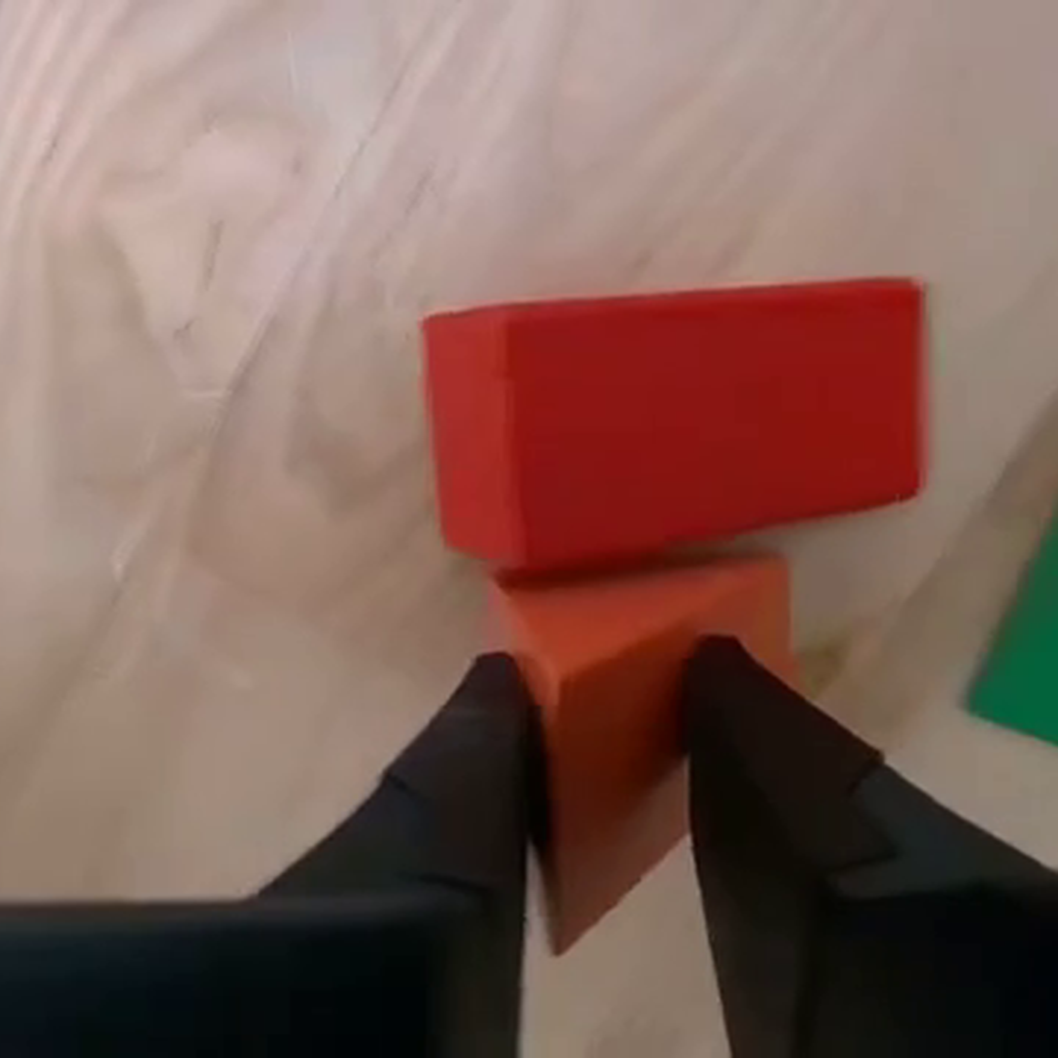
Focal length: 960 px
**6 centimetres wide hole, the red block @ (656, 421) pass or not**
Yes.

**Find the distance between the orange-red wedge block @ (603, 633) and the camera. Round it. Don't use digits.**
Nine centimetres.

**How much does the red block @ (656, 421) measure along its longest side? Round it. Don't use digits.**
Six centimetres.

